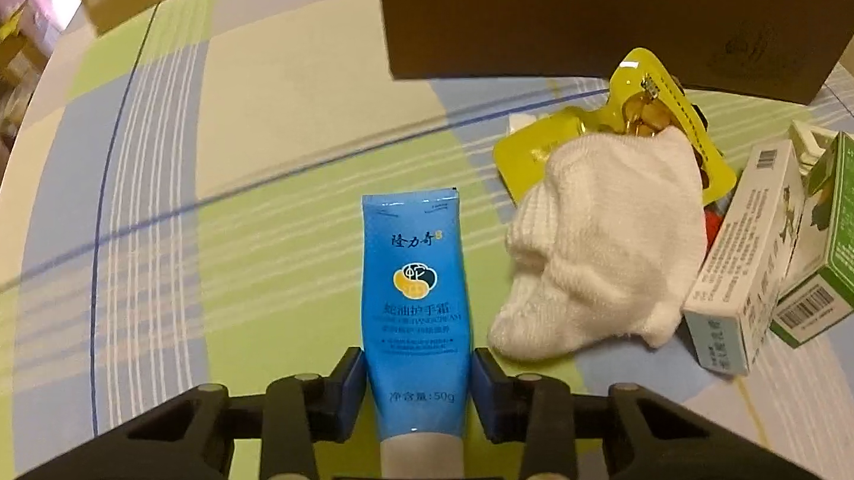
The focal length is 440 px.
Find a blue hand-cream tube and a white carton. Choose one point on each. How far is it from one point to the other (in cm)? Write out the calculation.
Blue hand-cream tube: pixel (416, 324), depth ≈ 14.4 cm
White carton: pixel (733, 298), depth ≈ 13.1 cm
Gap in the image plane ≈ 11.6 cm
Depth gap = 14.4 - 13.1 = 1.3 cm
Distance = √(gap in the image plane² + depth gap²) = √(11.6² + 1.3²) = 11.7 cm
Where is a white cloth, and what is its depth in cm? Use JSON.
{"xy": [608, 239], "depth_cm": 12.2}
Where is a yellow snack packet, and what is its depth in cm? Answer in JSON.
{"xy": [647, 102], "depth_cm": 17.4}
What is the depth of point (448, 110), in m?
0.24
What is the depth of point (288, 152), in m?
0.23
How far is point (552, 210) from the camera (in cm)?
12.9
